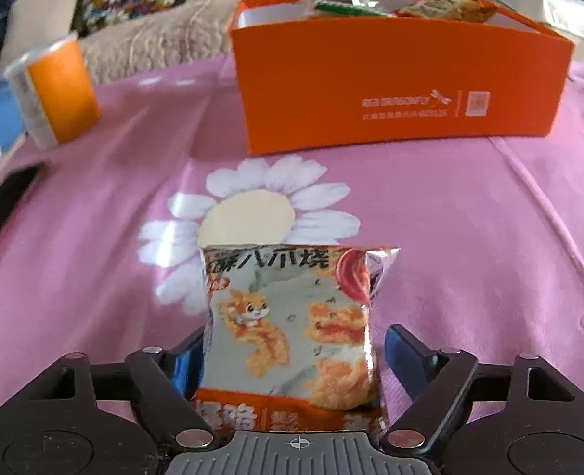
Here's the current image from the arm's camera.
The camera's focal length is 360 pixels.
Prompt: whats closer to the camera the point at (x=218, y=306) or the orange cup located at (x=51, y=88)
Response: The point at (x=218, y=306)

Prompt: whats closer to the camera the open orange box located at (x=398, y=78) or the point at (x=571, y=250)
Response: The point at (x=571, y=250)

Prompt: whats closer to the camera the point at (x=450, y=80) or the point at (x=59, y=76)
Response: The point at (x=450, y=80)

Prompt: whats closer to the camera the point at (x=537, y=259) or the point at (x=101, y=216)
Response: The point at (x=537, y=259)

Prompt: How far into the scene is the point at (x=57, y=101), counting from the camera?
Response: 13.0 inches

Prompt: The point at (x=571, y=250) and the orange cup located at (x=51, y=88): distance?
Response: 19.9 inches

